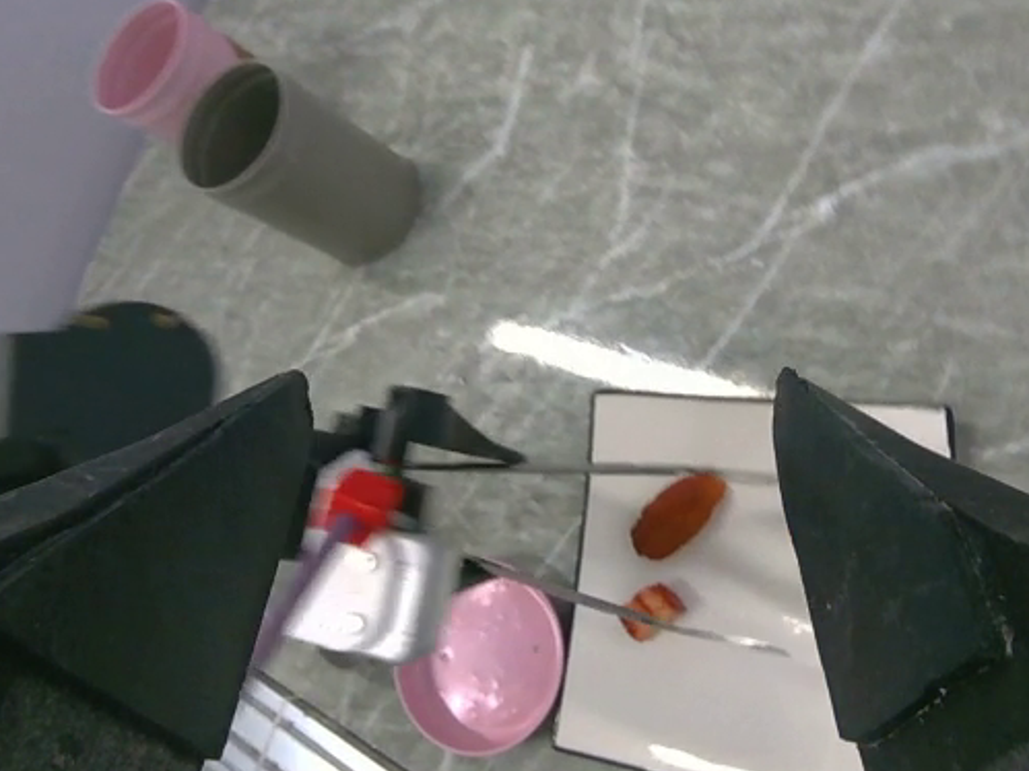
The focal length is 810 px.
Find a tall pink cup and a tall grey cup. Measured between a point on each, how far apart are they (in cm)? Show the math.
Tall pink cup: at (176, 66), depth ≈ 62.9 cm
Tall grey cup: at (277, 159), depth ≈ 54.6 cm
Gap in the image plane ≈ 13.9 cm
Depth gap = 62.9 - 54.6 = 8.3 cm
Distance = √(gap in the image plane² + depth gap²) = √(13.9² + 8.3²) = 16.2 cm
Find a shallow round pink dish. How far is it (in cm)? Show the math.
Location: (483, 691)
Edges: (433, 739), (547, 600)
Span in the image = √((547 - 433)² + (739 - 600)²) = 180 px
Physical span ≈ 10.7 cm
Distance = focal length · physical span / span in the image = 810 · 10.7 / 180 = 48.1 cm
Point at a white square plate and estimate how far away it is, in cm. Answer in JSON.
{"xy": [700, 712], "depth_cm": 44.9}
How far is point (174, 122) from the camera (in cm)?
65.3
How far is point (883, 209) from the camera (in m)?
0.50
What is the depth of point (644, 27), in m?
0.63
